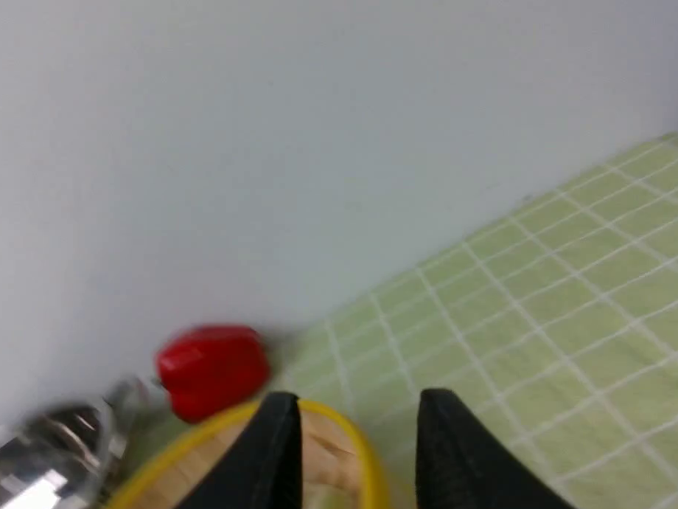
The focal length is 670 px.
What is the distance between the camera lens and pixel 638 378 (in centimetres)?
37.0

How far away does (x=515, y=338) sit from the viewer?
1.454ft

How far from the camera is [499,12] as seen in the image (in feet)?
1.795

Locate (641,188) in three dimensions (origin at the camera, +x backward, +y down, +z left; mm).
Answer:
(-544, -53, -244)

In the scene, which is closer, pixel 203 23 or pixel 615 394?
pixel 615 394

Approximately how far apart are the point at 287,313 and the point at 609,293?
0.287 metres

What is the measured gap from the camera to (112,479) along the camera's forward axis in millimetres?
524

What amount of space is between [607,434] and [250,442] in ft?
0.985

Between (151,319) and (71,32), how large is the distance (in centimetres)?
24.9

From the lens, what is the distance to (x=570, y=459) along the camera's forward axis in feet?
1.122

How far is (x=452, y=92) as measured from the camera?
1.868 ft

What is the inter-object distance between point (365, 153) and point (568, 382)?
273 millimetres

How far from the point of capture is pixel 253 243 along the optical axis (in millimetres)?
595

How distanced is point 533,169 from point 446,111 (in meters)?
0.100

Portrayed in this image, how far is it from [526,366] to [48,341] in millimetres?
420

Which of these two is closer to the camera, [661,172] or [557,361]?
[557,361]

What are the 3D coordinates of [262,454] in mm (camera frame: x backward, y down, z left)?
(-91, 27, 10)

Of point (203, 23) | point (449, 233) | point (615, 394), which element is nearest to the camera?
point (615, 394)

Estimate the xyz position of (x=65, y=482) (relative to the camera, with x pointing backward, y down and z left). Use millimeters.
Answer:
(-539, 184, 221)

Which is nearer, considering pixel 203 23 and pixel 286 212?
pixel 203 23

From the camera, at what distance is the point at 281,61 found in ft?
1.768

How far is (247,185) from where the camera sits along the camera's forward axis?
0.574 meters

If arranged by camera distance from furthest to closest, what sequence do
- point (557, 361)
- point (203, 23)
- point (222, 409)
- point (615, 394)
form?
point (222, 409) > point (203, 23) > point (557, 361) > point (615, 394)
